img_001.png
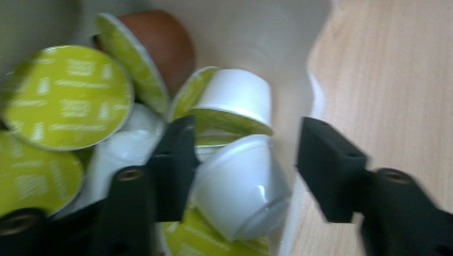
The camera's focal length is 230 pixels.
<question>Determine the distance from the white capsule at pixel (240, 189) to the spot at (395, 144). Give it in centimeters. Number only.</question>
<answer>16.8</answer>
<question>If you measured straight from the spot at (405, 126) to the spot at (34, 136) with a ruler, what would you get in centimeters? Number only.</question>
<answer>25.4</answer>
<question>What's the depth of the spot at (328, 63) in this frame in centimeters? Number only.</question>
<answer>20.5</answer>
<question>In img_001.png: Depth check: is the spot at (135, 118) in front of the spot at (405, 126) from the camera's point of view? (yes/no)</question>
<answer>Yes.</answer>
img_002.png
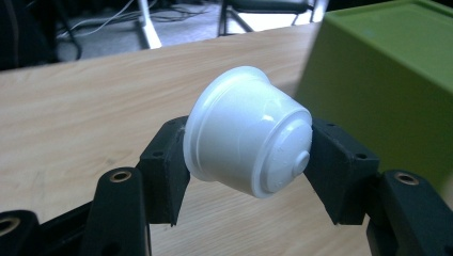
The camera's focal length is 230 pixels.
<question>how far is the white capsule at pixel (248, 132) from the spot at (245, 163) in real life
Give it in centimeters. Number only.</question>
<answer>1.1</answer>
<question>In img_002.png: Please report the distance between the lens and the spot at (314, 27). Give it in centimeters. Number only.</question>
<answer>43.2</answer>
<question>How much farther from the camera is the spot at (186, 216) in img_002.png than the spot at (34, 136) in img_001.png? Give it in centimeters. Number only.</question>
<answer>8.7</answer>
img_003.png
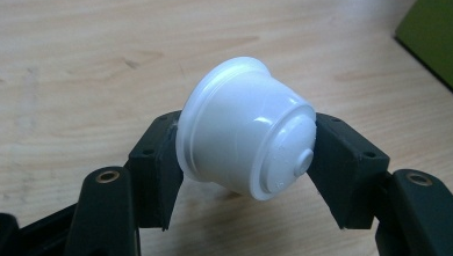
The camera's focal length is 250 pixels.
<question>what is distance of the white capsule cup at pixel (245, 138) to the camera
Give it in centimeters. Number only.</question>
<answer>7.8</answer>
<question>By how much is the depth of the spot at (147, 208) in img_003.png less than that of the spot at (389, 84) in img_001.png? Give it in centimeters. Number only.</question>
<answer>12.8</answer>
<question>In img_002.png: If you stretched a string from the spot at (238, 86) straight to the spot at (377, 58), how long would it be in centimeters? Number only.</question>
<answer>13.6</answer>
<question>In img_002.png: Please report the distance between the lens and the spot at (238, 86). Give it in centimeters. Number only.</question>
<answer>9.0</answer>
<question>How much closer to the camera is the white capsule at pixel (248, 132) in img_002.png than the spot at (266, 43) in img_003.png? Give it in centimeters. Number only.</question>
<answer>10.2</answer>
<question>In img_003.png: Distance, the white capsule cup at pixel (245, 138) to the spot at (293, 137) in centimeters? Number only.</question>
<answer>1.6</answer>
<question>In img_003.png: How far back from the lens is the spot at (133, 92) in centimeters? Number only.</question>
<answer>15.4</answer>
